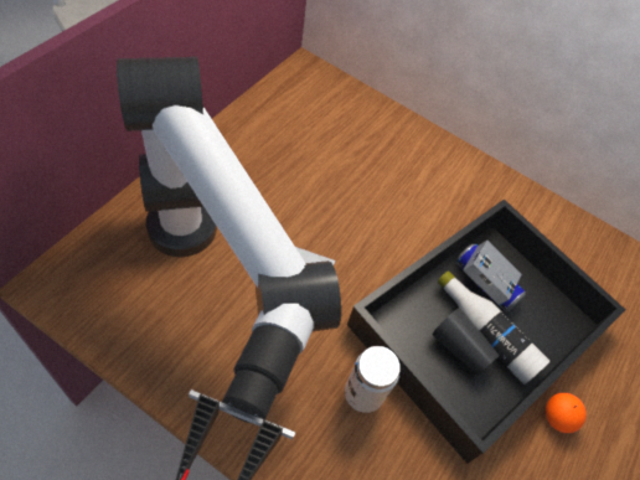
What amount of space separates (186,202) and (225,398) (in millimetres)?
375

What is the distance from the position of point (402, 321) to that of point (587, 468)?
38.2 cm

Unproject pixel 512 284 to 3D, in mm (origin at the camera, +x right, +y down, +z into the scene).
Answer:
(352, 82, 1035)

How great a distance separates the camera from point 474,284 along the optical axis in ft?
3.581

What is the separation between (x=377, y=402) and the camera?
2.924 ft

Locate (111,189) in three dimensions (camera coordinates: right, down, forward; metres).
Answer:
(-0.389, -0.095, 1.087)

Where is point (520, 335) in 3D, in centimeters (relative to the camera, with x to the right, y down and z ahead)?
(34.5, 16.5, 97.7)

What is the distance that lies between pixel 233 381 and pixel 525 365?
52.1cm

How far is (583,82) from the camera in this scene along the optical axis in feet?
3.418

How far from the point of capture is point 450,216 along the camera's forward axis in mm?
1179

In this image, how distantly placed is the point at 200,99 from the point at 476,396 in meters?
0.654

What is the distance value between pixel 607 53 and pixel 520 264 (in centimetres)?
41.6

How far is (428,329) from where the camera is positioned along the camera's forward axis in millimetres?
1029

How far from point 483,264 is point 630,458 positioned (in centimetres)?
40.1

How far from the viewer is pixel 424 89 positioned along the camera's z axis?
1.274m

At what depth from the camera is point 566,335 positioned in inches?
41.48

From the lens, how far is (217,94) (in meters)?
1.214

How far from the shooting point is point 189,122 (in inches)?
30.02
